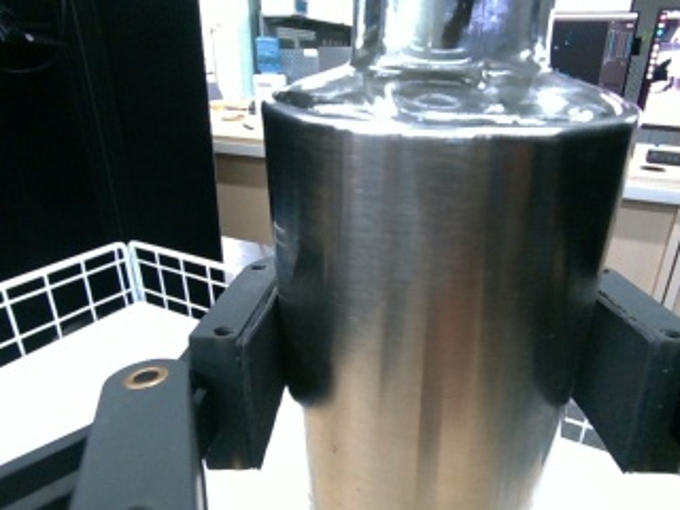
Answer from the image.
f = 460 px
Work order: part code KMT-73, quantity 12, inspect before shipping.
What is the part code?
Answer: The part code is KMT-73.
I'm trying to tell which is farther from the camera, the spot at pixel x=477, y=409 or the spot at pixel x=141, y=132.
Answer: spot at pixel x=141, y=132
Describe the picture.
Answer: A black gripper's jaws are on either side of a shiny metal bottle, with a white wire basket behind it and desks with screens in the background.
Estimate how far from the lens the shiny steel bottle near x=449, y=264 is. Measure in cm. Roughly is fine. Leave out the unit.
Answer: 5
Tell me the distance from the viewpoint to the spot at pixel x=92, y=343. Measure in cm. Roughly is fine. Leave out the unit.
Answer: 33
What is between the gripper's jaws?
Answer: A shiny metal bottle is between the two black jaws.
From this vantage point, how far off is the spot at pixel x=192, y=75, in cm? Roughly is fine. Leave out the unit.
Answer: 122
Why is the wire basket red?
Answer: The wire basket isn't red; it is white.
